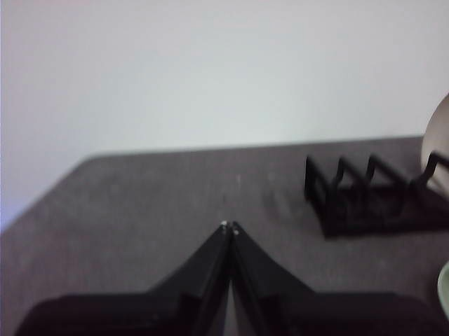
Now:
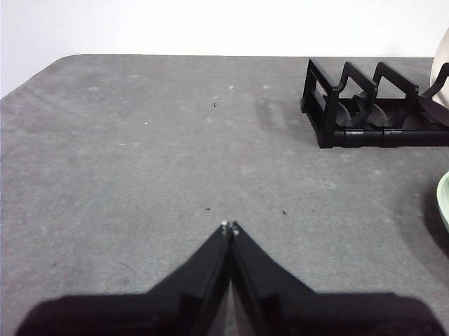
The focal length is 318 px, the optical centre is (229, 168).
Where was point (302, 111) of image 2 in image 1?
[306, 201]
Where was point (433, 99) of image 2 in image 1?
[428, 184]
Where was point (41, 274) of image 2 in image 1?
out of view
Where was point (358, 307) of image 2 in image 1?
on the gripper
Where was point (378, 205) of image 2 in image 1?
hidden
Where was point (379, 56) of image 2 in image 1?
[375, 138]
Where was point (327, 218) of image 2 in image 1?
hidden
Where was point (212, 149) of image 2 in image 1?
hidden
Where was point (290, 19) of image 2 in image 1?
[288, 113]
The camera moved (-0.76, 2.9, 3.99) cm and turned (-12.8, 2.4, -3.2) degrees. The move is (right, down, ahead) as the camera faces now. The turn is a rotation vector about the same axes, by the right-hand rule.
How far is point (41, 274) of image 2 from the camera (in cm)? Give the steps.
Match in image 1: out of view, so can't triangulate
Estimated depth ≈ 24.4 cm
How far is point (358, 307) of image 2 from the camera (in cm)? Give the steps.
Match in image 1: it moves with the camera, so can't triangulate
Estimated depth ≈ 5.4 cm
